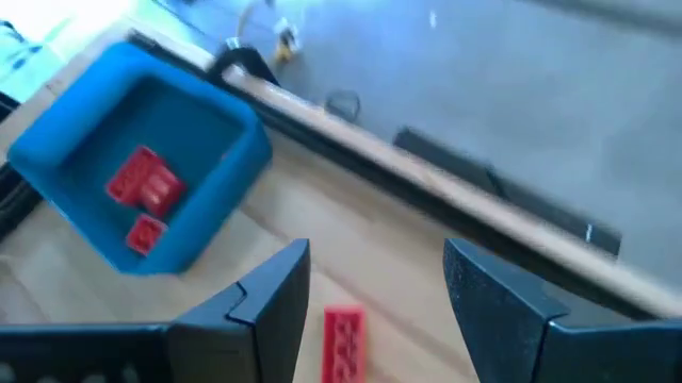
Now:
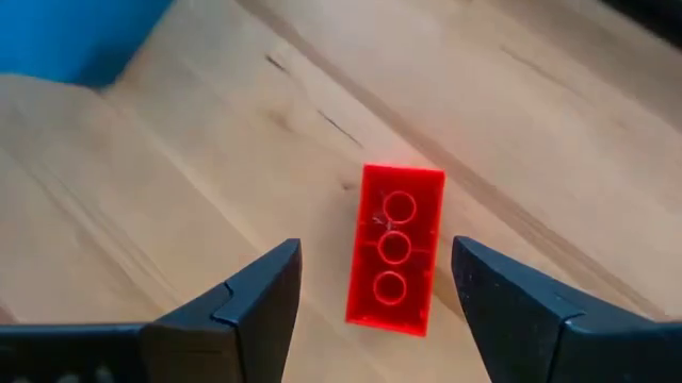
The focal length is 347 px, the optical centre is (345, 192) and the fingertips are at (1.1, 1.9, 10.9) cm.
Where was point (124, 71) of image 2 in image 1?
[193, 264]
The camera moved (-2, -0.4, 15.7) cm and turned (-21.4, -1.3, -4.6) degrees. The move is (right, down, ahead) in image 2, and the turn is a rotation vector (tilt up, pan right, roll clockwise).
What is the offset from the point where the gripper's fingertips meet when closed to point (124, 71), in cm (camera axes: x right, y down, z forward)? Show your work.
Match in image 1: (193, 264)
Lens distortion: small
Corrected for the turn = (193, 264) rotated by (21.4, 1.3, 4.6) degrees = (202, 121)
Disparity in x = 202 − 124 = 78 px
Pixels from centre = 202 − 345 = -143 px
Depth = (focal length × move right − pixels from centre × move ahead) ÷ disparity = (347 × (-2) − (-143) × 15.7) ÷ 78 = (-694 − (-2245.1)) ÷ 78 = 1551.1 ÷ 78 = 19.9 cm
Right of the camera ≈ -12.8 cm
Down from the camera ≈ -7.1 cm
From the fingertips = (right, down, depth) − fingertips = (-12.8, -7.1, 19.9) − (1.1, 1.9, 10.9) = (-13.9, -9.0, 9.0) cm
Would the fingertips close on that exact spot? no
